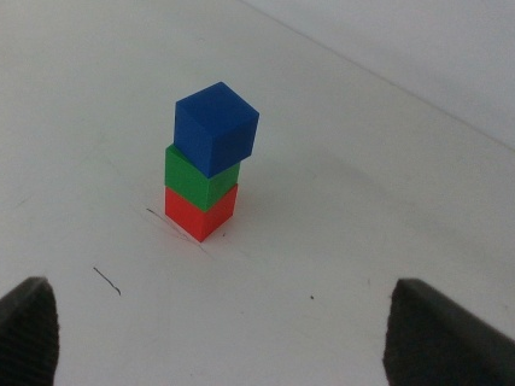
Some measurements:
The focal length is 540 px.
[request] Along the gripper's pointing direction, would the dark-blue matte cube near 216,120 lie beyond a 600 mm advance? Return a boolean.
[reply] False
[request] How big is the gap between the gripper tips and the green cube near 203,188? A rough figure will do.
[reply] ~357 mm.
